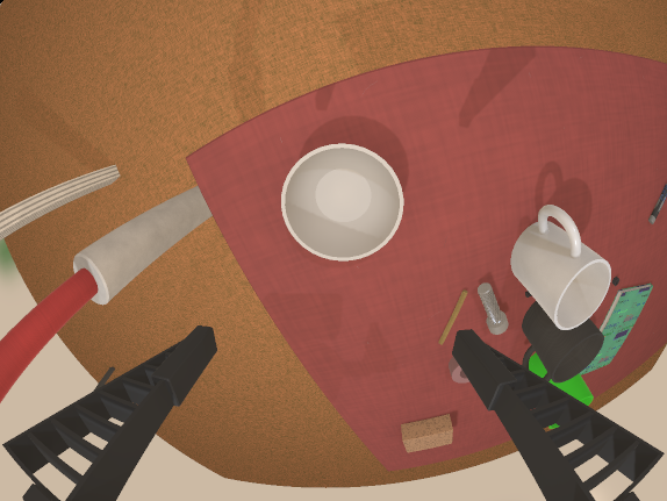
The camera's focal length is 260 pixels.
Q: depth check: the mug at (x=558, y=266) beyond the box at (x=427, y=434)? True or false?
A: False
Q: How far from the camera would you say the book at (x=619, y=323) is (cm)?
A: The depth of the book at (x=619, y=323) is 25.5 centimetres.
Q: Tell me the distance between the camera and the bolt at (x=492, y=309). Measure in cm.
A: The distance from the camera to the bolt at (x=492, y=309) is 24.0 centimetres.
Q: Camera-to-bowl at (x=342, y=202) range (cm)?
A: The range from the camera to the bowl at (x=342, y=202) is 21.9 centimetres.
